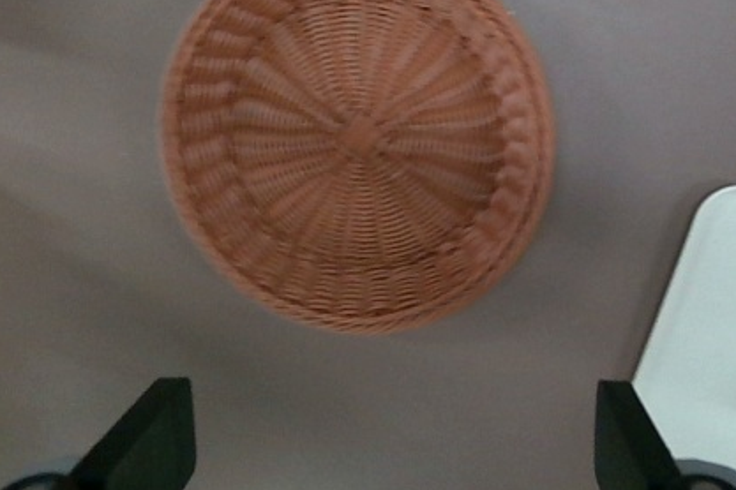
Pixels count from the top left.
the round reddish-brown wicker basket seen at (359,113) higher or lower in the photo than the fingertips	higher
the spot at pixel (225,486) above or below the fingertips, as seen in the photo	below
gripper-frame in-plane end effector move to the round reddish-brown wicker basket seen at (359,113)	left by 6 cm / up by 3 cm
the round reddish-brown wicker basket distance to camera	53 cm
